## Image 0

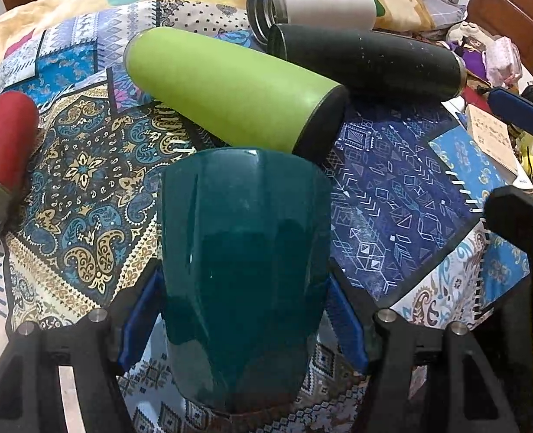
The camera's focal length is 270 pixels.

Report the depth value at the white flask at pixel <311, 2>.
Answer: Approximately 7.5 inches
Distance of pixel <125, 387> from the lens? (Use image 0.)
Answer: Approximately 4.1 inches
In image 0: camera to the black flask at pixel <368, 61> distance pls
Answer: Approximately 6.5 inches
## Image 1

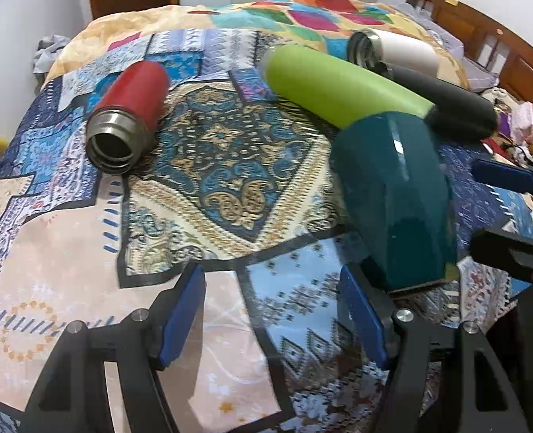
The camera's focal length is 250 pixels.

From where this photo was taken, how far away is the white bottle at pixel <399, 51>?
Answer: Approximately 8.9 inches
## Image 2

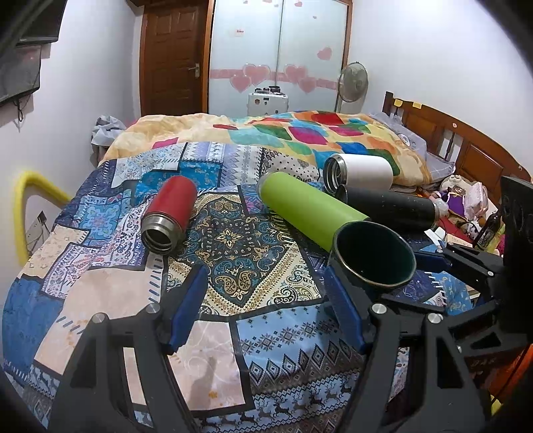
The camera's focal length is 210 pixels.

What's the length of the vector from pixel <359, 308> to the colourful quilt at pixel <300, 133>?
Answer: Approximately 32.7 inches
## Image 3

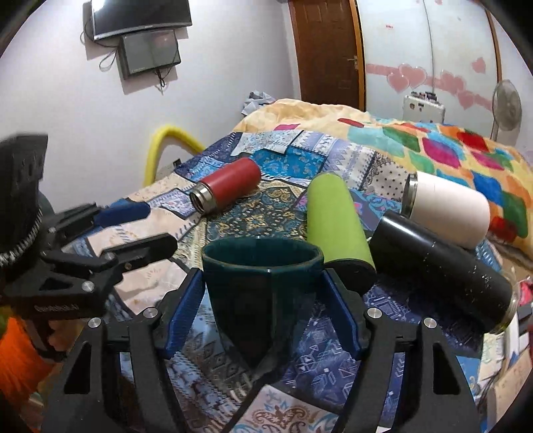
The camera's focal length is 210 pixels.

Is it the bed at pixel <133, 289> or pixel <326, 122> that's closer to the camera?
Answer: The bed at pixel <133, 289>
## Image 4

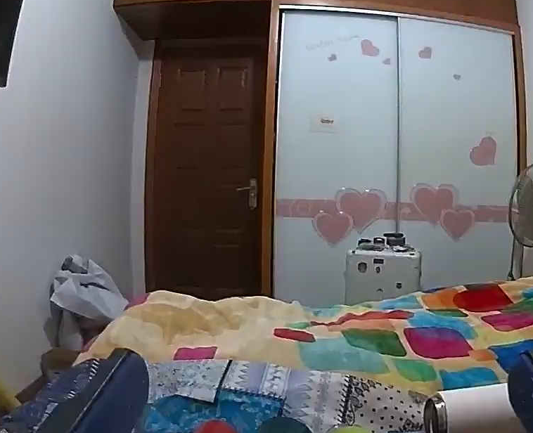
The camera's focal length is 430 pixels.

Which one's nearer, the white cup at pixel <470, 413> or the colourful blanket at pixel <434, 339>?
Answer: The white cup
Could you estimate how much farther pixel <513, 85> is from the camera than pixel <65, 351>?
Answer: Approximately 17.7 inches
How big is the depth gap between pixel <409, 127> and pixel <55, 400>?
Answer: Approximately 63.3 inches
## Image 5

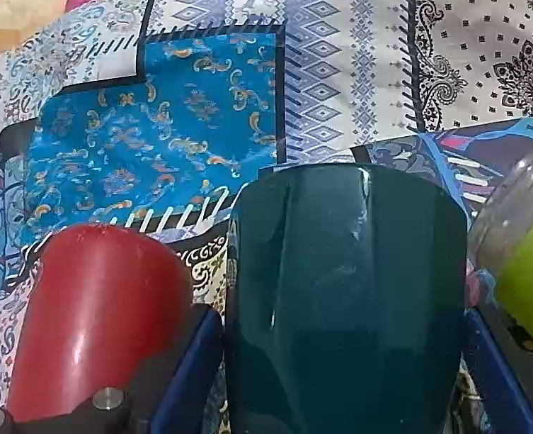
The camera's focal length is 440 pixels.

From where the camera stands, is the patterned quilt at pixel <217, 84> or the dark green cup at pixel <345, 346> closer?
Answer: The dark green cup
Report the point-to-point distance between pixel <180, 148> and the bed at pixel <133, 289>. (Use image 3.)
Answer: Approximately 52.1 inches
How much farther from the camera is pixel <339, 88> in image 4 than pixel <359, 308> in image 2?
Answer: 89.8 inches
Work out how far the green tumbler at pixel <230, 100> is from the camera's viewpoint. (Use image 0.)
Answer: Approximately 5.1 inches
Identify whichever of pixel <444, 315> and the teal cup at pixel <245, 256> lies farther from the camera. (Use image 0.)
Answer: Pixel <444, 315>
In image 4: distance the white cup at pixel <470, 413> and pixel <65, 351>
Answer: Approximately 73.6 inches
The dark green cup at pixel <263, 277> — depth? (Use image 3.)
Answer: Approximately 3.4 inches
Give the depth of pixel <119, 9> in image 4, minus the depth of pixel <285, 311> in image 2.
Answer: 87.4 inches
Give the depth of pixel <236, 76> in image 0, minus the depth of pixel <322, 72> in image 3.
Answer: -75.4 inches
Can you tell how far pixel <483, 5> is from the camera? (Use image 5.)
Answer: Approximately 12.9 inches
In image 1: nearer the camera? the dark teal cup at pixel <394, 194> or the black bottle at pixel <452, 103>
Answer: The dark teal cup
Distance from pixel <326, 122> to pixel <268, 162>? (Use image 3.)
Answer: Approximately 9.6 inches
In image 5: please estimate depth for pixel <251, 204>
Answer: Approximately 4.6 inches
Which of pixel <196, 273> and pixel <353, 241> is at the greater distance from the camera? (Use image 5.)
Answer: Pixel <196, 273>
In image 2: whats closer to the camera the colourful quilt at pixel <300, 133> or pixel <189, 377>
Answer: Pixel <189, 377>
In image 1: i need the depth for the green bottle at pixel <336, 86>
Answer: Approximately 6.8 inches
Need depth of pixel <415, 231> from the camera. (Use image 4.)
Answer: Approximately 92.0 inches
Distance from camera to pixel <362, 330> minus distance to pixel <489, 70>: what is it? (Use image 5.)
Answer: Approximately -10.1 inches
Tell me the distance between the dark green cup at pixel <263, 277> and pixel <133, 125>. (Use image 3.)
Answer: Approximately 52.1 inches
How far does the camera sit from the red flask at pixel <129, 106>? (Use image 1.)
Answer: Approximately 5.8 inches
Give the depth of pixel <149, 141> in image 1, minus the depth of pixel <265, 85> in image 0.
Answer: 1.9 inches
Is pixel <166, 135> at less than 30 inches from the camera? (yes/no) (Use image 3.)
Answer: No
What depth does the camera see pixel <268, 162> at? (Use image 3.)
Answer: Approximately 23.0 inches
